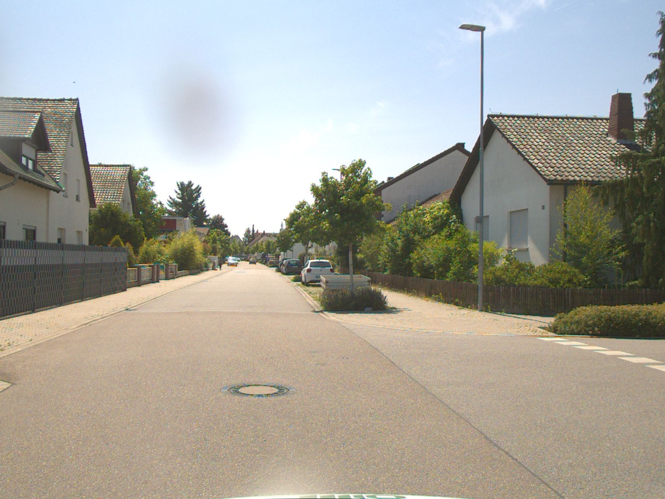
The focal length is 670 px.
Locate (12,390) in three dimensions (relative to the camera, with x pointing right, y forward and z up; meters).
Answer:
(-3.89, 8.07, -1.63)

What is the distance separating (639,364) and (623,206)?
11069 mm

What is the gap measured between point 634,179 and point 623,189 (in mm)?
434

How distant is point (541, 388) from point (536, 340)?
5.70m

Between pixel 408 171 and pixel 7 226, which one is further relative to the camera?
pixel 408 171

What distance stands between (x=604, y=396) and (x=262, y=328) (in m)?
8.55

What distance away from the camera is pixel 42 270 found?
19036 mm

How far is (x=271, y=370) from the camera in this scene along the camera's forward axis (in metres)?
9.27

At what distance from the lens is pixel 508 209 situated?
83.7ft

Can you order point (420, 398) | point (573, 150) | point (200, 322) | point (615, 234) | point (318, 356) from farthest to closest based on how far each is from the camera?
1. point (573, 150)
2. point (615, 234)
3. point (200, 322)
4. point (318, 356)
5. point (420, 398)

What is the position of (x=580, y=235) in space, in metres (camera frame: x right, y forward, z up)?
(7.19, 19.68, 0.37)

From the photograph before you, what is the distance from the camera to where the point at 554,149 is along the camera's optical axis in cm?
2375

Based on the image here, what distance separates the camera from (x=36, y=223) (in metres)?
28.6

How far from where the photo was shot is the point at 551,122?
26.6m

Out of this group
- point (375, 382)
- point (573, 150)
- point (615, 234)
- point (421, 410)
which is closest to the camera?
point (421, 410)

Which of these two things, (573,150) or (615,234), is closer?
(615,234)

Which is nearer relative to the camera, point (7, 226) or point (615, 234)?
point (615, 234)

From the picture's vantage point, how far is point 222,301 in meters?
25.1

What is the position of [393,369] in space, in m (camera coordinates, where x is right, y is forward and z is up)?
(0.88, 9.67, -1.64)

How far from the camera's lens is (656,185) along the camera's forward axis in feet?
63.8

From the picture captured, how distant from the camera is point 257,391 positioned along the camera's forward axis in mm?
7803

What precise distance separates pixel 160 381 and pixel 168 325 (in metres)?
7.87

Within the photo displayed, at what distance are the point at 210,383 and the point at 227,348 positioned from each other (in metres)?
3.18
